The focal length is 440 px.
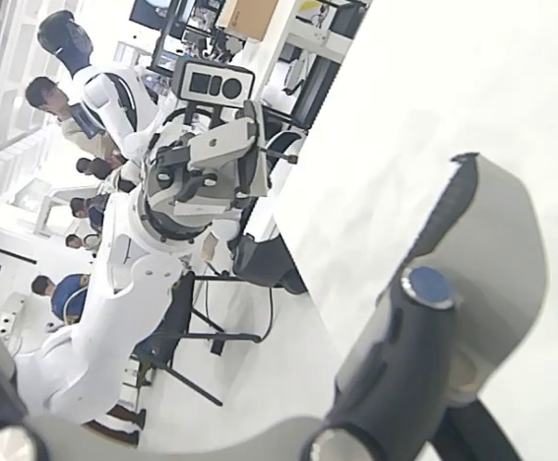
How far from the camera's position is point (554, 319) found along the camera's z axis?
246 mm

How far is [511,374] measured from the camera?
26.1 centimetres

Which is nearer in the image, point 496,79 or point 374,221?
point 496,79

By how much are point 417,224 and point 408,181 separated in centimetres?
4.3

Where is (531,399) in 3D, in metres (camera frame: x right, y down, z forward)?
(0.116, 0.075, 0.248)

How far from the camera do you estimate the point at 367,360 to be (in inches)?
3.30

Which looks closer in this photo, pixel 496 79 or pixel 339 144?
pixel 496 79

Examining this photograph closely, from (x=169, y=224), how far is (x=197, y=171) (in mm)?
93

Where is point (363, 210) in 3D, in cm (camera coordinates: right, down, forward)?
(7.7, -2.4, 44.6)

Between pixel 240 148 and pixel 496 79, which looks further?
pixel 496 79

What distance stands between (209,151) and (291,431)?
204 mm

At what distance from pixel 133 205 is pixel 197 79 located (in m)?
0.124

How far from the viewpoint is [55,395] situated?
0.525m

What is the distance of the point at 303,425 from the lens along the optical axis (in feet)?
0.249

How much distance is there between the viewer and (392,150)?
1.379 feet

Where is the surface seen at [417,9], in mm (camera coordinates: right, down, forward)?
(139, -227, 440)

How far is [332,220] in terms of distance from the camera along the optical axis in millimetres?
506

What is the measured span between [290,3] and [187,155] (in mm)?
1565

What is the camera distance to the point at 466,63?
349mm

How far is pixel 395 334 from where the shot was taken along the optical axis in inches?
3.31

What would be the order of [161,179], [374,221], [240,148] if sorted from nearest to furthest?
[240,148]
[161,179]
[374,221]

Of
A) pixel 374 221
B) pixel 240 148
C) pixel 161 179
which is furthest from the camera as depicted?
pixel 374 221

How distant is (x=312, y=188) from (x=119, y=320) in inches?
11.09
